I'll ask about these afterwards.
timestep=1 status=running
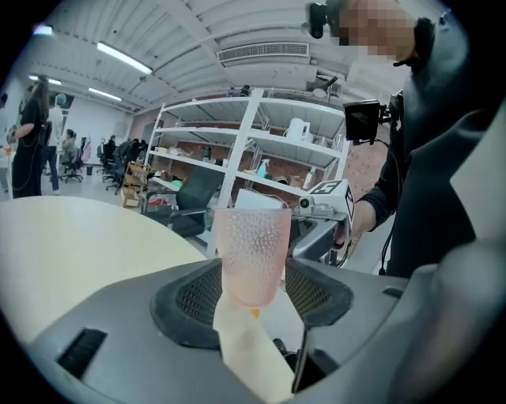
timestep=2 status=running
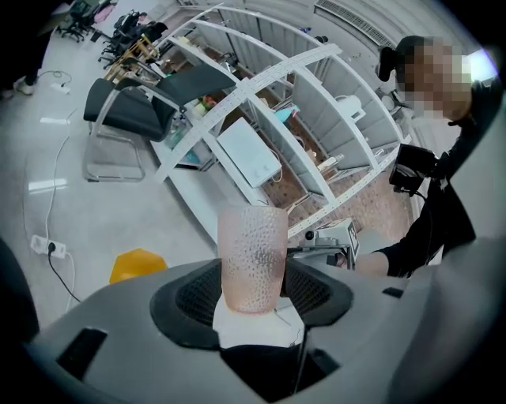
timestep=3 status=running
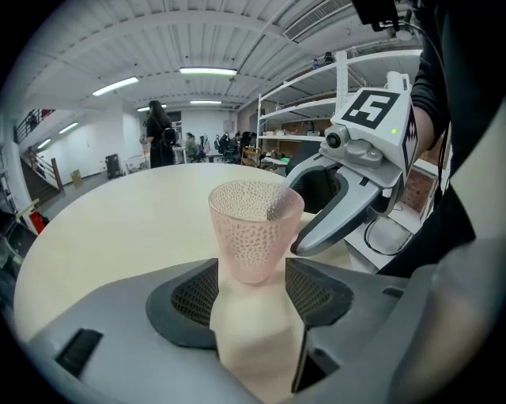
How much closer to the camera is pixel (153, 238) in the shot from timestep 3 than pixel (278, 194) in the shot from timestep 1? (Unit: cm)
156.7

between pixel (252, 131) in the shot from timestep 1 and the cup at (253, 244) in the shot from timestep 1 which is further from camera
pixel (252, 131) in the shot from timestep 1

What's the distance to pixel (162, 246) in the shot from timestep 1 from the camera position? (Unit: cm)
27.7

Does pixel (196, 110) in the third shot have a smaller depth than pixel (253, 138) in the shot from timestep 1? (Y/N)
N

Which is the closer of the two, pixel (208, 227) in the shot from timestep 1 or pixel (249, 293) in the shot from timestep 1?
pixel (249, 293) in the shot from timestep 1

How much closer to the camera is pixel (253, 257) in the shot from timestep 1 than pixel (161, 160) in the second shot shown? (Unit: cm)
78.4

